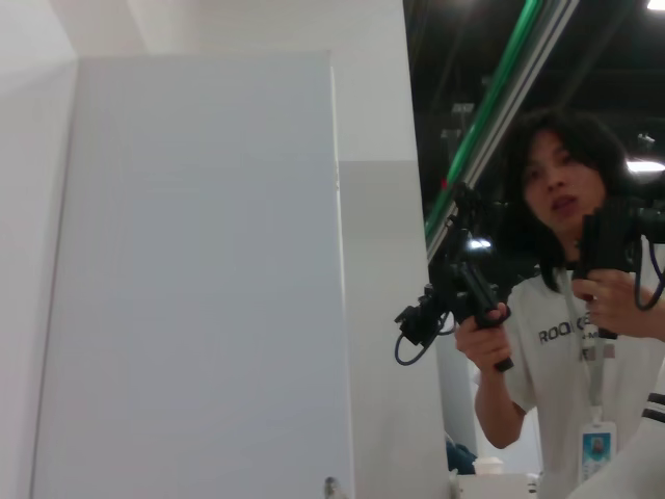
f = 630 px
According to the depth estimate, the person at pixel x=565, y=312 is 112.6 centimetres from the camera.
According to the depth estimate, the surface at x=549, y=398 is 110.9 centimetres from the camera.
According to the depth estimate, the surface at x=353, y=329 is 186.5 centimetres from the camera.
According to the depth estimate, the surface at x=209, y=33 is 220.2 centimetres from the camera.
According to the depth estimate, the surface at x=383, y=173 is 202.5 centimetres from the camera.
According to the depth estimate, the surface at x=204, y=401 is 76.6 centimetres from the camera.
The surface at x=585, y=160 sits 107.2 centimetres from the camera.
